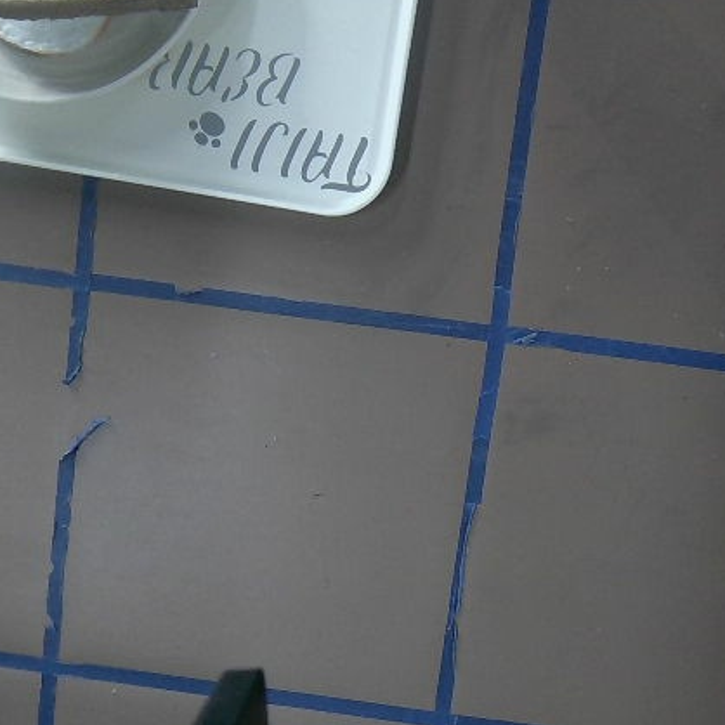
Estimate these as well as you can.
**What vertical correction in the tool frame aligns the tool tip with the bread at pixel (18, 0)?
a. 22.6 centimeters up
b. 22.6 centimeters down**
a.

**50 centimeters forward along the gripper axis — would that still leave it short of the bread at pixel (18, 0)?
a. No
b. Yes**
a.

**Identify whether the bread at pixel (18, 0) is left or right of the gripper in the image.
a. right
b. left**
b.

